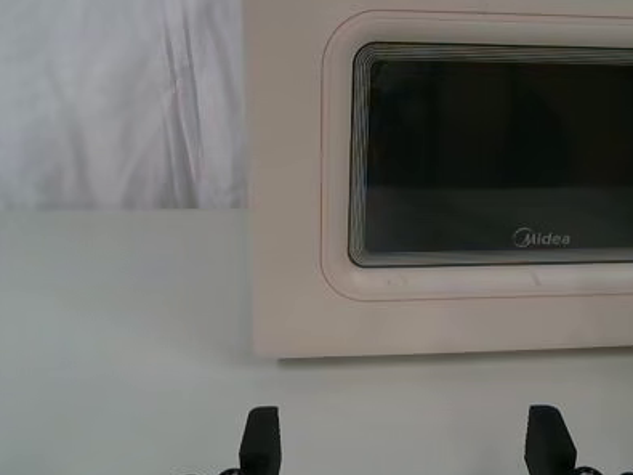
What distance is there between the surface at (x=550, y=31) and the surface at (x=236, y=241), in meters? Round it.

0.35 meters

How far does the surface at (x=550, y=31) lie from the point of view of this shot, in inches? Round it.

12 inches

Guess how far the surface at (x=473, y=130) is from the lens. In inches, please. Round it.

13 inches

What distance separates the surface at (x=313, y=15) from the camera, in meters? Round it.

0.30 meters

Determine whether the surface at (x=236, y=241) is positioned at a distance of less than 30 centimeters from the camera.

no

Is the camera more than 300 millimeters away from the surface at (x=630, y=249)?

yes

